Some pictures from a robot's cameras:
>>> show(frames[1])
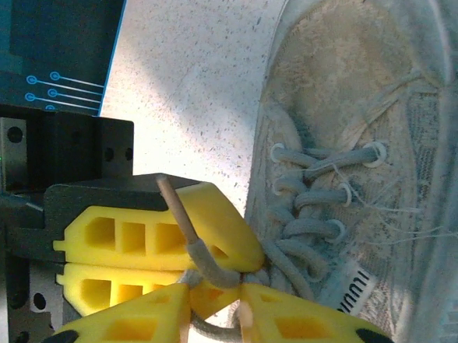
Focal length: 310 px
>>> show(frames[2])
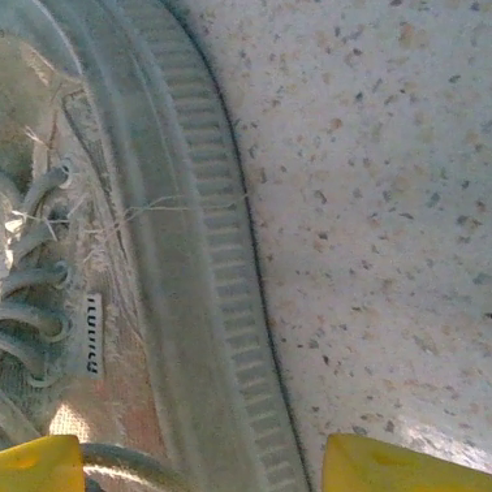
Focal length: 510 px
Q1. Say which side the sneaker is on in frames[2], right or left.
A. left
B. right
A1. A

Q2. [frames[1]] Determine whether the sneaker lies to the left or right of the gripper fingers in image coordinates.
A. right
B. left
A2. A

